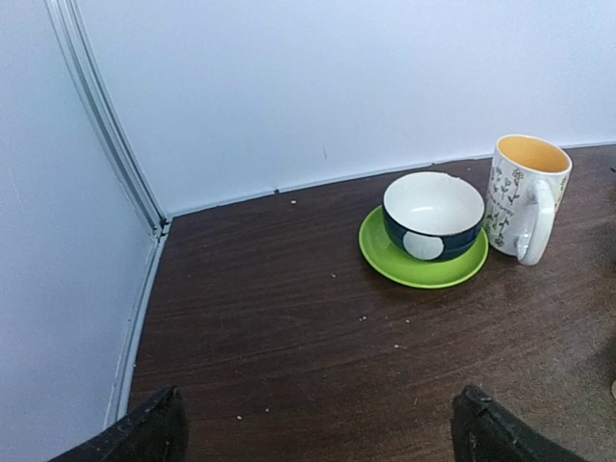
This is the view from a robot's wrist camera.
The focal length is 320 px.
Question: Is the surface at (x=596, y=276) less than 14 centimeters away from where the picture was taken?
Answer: No.

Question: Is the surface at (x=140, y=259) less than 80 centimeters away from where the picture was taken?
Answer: Yes.

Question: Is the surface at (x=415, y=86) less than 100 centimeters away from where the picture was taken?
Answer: Yes.

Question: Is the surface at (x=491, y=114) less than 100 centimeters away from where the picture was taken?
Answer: Yes.

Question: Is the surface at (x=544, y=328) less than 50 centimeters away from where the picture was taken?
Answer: Yes.

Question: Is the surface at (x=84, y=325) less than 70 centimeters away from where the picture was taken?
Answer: Yes.

